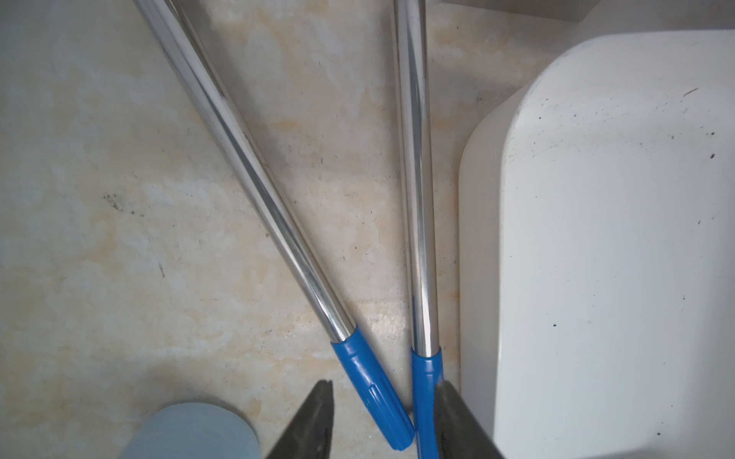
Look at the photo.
Q: Find the distance between point column 73, row 347 and the storage box near column 596, row 239.
a) 69.7 cm
b) 42.1 cm
A: b
Q: I want to know how far point column 396, row 270 is from point column 591, row 217.
a) 27.4 cm
b) 9.6 cm
c) 16.2 cm
d) 46.4 cm
A: c
Q: the depth at the storage box near column 596, row 239?
a) 11.9 cm
b) 37.2 cm
c) 6.8 cm
d) 21.1 cm
A: d
